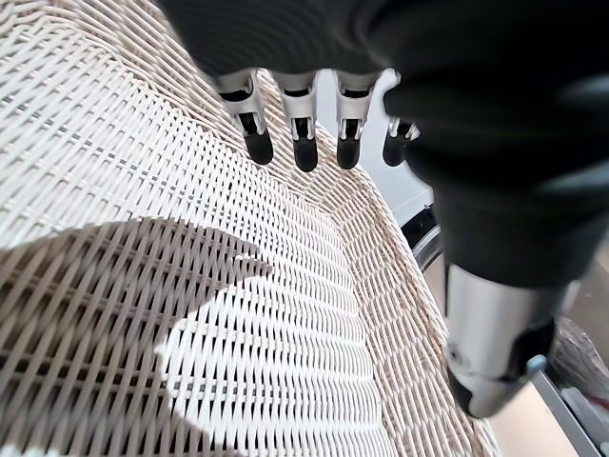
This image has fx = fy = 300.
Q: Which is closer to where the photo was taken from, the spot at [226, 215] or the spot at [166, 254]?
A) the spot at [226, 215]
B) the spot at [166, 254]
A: B)
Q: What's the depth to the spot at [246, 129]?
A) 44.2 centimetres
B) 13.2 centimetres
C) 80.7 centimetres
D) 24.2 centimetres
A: B)
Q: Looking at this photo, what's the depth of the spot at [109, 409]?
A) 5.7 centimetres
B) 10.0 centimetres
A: B)
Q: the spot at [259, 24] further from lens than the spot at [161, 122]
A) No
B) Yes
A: A)
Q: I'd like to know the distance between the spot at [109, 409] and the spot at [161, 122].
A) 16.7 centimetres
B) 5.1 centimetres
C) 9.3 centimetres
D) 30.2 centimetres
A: A)
